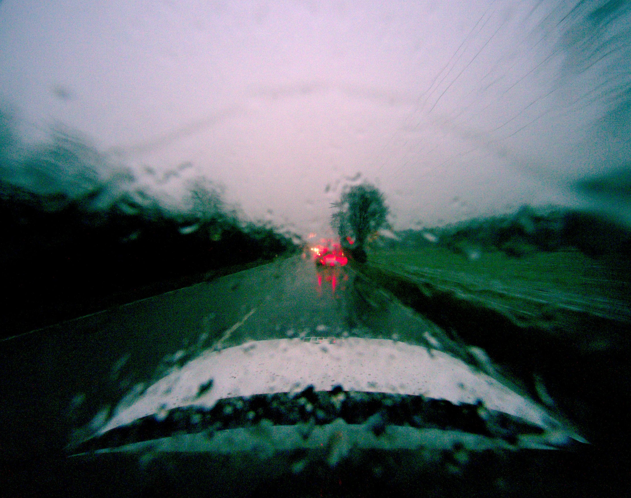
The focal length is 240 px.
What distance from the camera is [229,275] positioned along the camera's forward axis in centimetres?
1412

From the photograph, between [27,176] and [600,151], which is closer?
[600,151]

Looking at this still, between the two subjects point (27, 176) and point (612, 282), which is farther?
point (27, 176)

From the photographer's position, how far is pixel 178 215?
62.5 feet

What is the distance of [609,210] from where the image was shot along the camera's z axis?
3934 millimetres

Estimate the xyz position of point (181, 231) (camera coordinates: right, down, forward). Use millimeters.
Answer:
(-10459, -1238, 17889)

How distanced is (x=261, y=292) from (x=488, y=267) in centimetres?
3704

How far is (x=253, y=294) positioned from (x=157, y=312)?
109 inches

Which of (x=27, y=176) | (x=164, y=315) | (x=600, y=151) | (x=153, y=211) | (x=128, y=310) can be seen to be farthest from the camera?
(x=153, y=211)

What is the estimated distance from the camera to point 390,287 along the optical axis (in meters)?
9.03

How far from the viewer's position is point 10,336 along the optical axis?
4.30m

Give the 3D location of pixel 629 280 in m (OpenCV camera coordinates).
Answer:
(4.54, 0.47, 3.46)

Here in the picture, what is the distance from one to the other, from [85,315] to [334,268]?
47.3 ft

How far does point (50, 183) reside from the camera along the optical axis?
9516 millimetres

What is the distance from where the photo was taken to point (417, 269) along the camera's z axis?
33.0 metres

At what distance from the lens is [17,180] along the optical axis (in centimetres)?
862

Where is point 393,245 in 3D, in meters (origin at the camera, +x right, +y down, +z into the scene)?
(4.77, -0.10, 15.28)

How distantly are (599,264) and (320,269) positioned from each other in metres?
15.1

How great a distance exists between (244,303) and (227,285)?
369cm

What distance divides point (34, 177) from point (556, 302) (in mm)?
15756

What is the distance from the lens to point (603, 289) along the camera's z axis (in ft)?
12.4

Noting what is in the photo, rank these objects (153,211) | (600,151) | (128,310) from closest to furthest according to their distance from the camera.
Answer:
(600,151), (128,310), (153,211)
